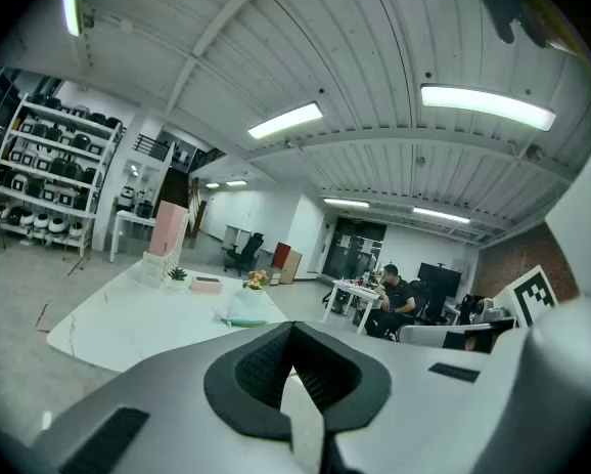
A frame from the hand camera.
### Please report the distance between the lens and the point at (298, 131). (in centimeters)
It's roughly 233.9 cm from the lens.

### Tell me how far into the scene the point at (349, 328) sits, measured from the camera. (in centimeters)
That's 222.5 cm.

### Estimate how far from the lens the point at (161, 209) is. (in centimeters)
It's about 43.9 cm away.

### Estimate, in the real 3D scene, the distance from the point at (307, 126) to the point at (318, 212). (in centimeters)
I'd say 256.4 cm.

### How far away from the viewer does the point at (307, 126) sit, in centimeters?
Somewhere near 216.2 cm.

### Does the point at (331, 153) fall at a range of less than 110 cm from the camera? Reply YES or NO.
NO

